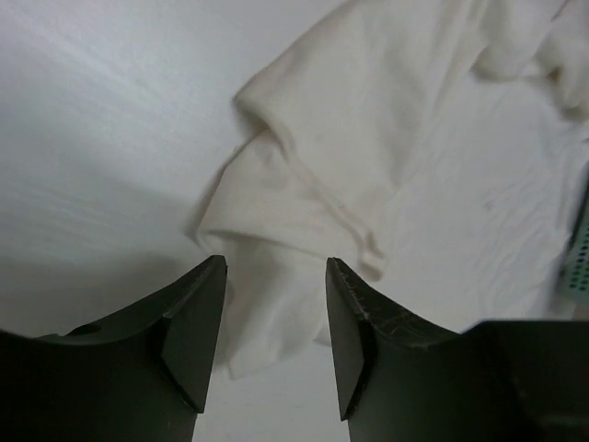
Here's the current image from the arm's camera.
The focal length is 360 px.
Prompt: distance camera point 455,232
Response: Around 13.3 inches

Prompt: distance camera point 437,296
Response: Around 13.5 inches

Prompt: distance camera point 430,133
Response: Around 11.2 inches

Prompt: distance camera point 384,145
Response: Around 9.7 inches

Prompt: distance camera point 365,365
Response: Around 2.8 inches

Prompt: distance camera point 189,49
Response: Around 6.4 inches

